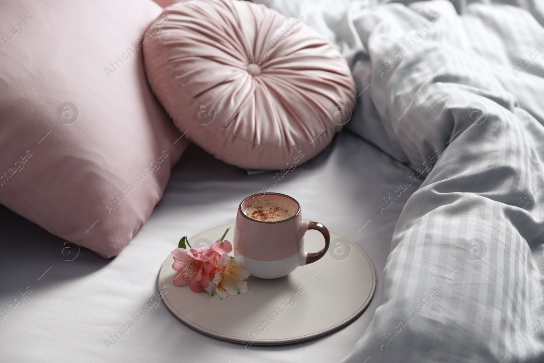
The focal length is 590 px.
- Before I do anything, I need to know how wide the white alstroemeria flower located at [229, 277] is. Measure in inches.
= 2
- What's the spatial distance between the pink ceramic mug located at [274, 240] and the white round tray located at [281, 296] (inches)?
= 3
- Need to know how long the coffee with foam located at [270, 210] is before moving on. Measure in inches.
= 3
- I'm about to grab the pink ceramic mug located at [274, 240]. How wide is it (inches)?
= 4
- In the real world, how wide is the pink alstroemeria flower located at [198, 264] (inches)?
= 2
